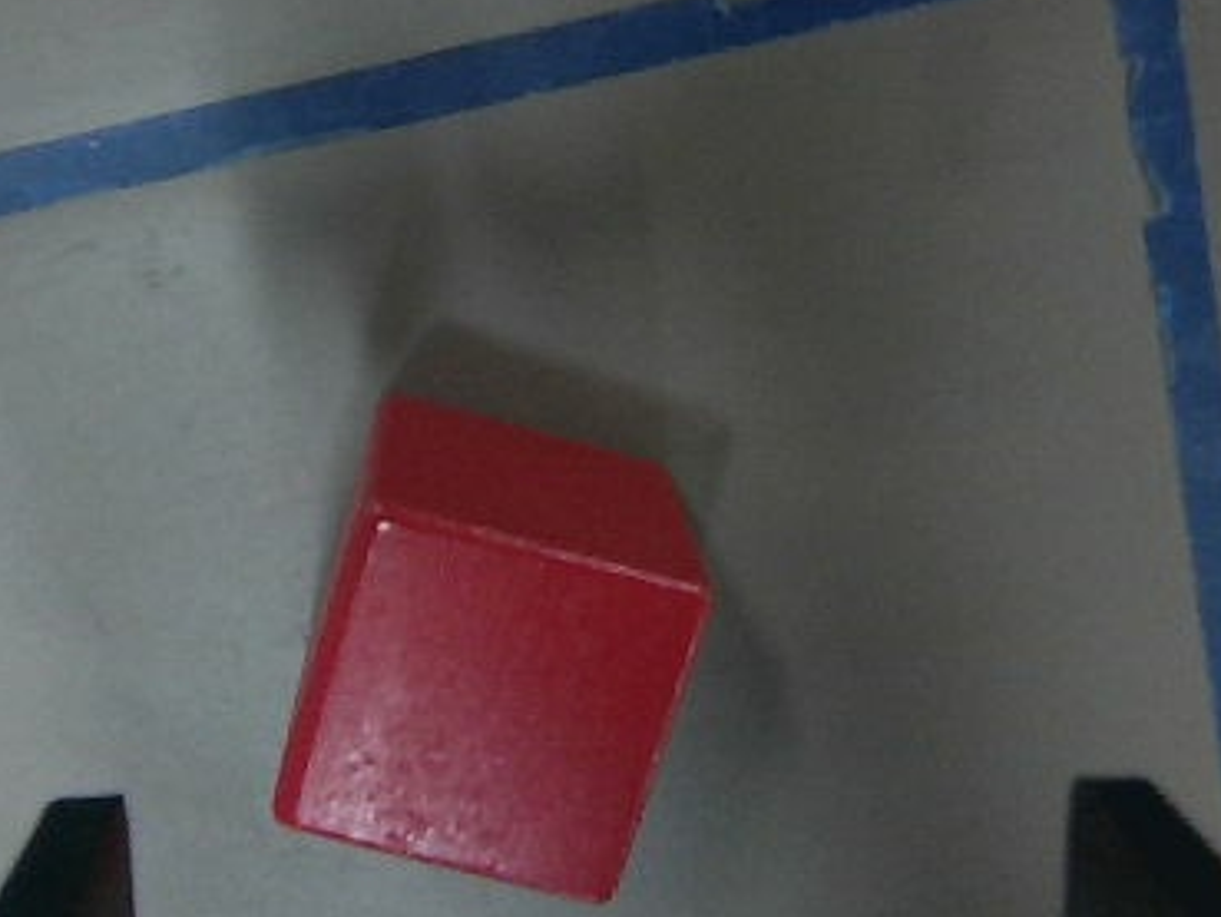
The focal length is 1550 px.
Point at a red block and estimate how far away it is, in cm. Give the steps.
Pixel: (494, 690)
Endpoints: (443, 864), (564, 438)
Span in the image = sqrt((564 - 443)^2 + (864 - 438)^2) = 443 px
Physical span: about 6.5 cm
Distance from the camera = focal length * physical span / span in the image = 1550 * 6.5 / 443 = 22.7 cm
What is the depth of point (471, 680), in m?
0.210
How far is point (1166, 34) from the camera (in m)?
0.240
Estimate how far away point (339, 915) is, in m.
0.269
